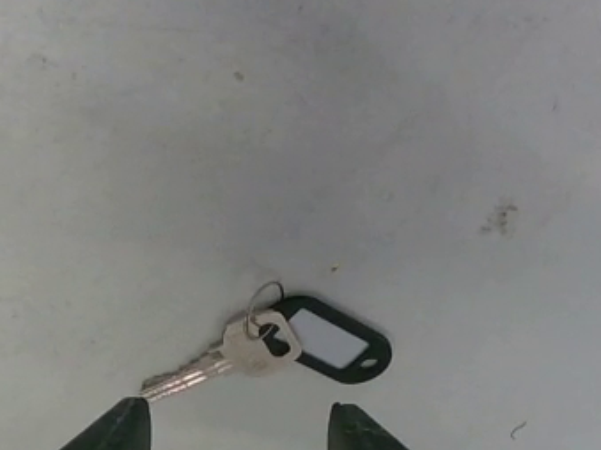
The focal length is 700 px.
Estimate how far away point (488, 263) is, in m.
0.212
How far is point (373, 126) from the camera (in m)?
0.178
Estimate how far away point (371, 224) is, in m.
0.196
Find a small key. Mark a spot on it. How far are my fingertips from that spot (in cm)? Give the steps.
Where the fingertips would meet: pixel (238, 409), depth ≈ 14.9 cm
Small key: pixel (245, 355), depth ≈ 21.5 cm
Forward = object depth − fingertip depth = 21.5 − 14.9 = 6.6 cm
Right of the fingertips ≈ 0.1 cm
Down from the fingertips ≈ -0.9 cm
Total distance = √(forward² + right² + down²) = √(6.6² + 0.1² + (-0.9)²) = 6.7 cm
